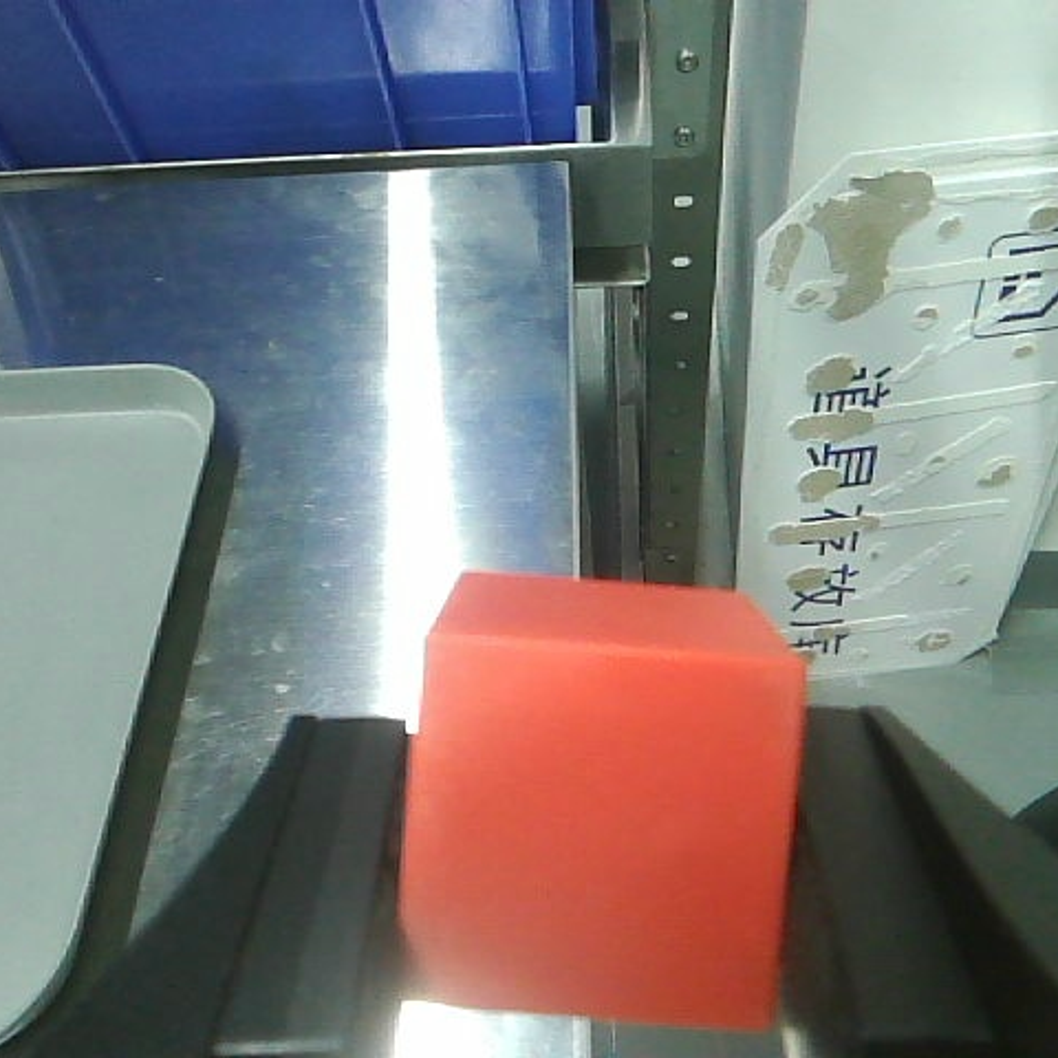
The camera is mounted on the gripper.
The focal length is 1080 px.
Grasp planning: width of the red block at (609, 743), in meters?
Close to 0.033 m.
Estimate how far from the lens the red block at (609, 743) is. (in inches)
It's roughly 3.6 in from the lens.
